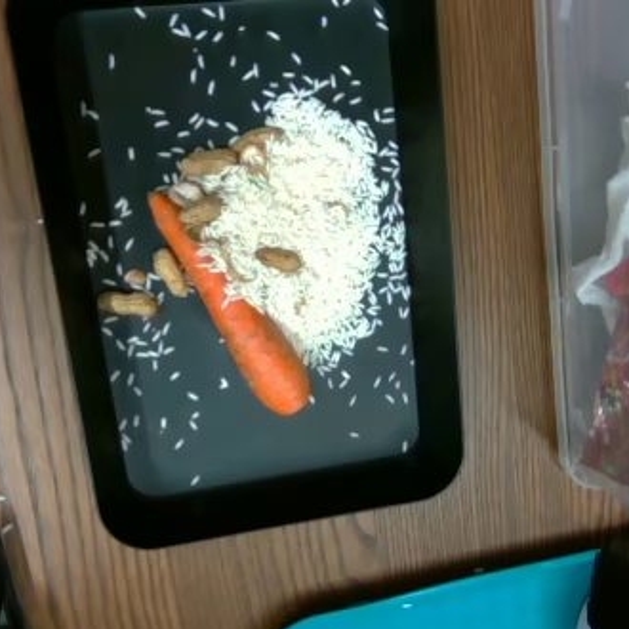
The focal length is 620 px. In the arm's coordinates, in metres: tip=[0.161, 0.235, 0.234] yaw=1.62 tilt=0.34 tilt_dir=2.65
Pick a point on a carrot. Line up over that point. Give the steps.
Carrot: at (269, 365)
Spot straight below the gripper: (216, 335)
Error right in the image ≈ 0.025 m
Error up in the image ≈ -0.012 m
Image right, in the arm's axes = (cos(yaw), sin(yaw)) = (cos(1.62), sin(1.62)) = (-0.049, 0.999)
Image up, in the arm's axes = (-sin(yaw), cos(yaw)) = (-0.999, -0.049)
Move = error right · image right + error up · image up = 0.025 · (-0.049, 0.999) + (-0.012) · (-0.999, -0.049) = (0.011, 0.026) m
New position = tip + move = (0.161, 0.235) + (0.011, 0.026) = (0.172, 0.261) m
Distance to move = √(0.011² + 0.026²) = 0.028 m
Lined up to begin with (within 0.02 m)? 0.028 ≥ 0.02, so no
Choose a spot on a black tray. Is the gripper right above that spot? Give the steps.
Black tray: at (265, 469)
Spot straight below the gripper: (216, 335)
Error right in the image ≈ 0.026 m
Error up in the image ≈ -0.077 m
Image right, in the arm's axes = (cos(yaw), sin(yaw)) = (cos(1.62), sin(1.62)) = (-0.049, 0.999)
Image up, in the arm's axes = (-sin(yaw), cos(yaw)) = (-0.999, -0.049)
Move = error right · image right + error up · image up = 0.026 · (-0.049, 0.999) + (-0.077) · (-0.999, -0.049) = (0.076, 0.030) m
New position = tip + move = (0.161, 0.235) + (0.076, 0.030) = (0.237, 0.265) m
Distance to move = √(0.076² + 0.030²) = 0.082 m
Lined up (within 0.02 m)? 0.082 ≥ 0.02, so no
